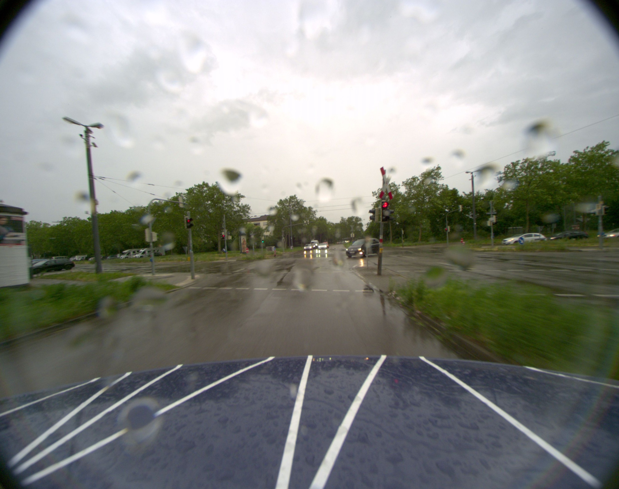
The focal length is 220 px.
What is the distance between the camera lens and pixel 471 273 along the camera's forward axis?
9.13m

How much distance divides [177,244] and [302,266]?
6820 cm

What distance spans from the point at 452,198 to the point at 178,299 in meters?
45.4

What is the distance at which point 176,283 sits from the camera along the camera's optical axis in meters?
10.6

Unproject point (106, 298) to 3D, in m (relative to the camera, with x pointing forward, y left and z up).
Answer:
(5.52, 5.18, -1.31)

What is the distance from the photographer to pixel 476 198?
43877 millimetres

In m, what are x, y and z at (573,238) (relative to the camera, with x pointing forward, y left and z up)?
(22.86, -27.65, 0.84)

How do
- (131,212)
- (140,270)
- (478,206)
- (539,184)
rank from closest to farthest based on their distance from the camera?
(140,270) → (539,184) → (478,206) → (131,212)

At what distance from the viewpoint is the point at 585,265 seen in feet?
31.3

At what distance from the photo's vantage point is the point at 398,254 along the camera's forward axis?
20.6 metres

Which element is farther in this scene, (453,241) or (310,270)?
(453,241)

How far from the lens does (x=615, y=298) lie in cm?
513

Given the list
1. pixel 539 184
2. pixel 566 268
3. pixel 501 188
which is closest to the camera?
pixel 566 268

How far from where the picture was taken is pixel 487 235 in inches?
1633

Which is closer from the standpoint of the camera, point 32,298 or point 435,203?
point 32,298

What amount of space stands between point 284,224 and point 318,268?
1703 inches

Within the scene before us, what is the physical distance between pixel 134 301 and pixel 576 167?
53276 mm

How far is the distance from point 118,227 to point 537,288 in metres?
86.4

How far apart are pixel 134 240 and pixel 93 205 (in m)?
56.6

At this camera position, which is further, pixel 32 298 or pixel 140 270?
pixel 140 270

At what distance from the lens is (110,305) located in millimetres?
5717

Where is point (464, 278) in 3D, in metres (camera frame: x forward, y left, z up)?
(8.29, -5.86, -1.22)

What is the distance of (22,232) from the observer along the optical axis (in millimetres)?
10970
